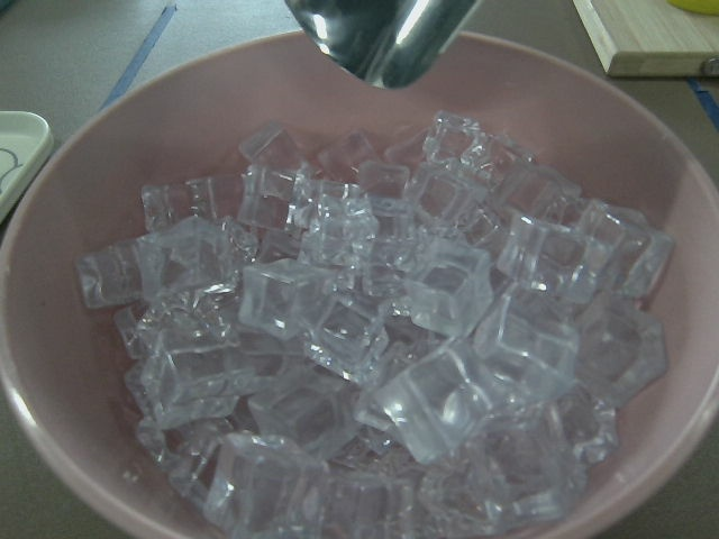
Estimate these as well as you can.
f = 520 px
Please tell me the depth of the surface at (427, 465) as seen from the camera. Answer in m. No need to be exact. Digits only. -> 0.14
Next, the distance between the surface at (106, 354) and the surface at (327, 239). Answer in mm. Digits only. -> 82
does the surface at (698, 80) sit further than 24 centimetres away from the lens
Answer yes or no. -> yes
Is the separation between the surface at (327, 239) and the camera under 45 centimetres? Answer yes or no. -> yes
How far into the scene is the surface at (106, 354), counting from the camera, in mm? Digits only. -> 167
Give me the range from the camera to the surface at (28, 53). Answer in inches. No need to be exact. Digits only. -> 16
